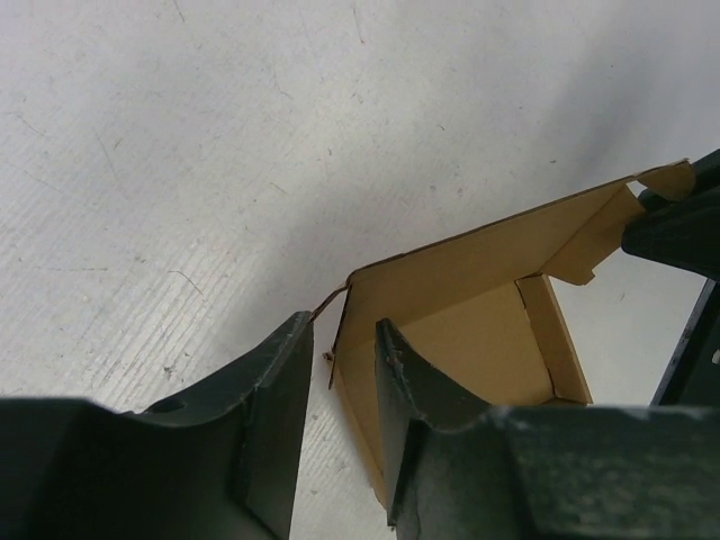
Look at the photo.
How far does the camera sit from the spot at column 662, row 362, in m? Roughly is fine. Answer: It's 0.30 m away.
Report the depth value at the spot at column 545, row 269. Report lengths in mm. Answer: It's about 243 mm away.
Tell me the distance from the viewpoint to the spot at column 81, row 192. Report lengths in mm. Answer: It's 216 mm away.
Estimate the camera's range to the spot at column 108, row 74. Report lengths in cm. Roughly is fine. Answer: Somewhere near 22 cm.
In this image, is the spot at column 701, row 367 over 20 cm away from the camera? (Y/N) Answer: Y
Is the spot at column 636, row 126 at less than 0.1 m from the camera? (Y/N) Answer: N
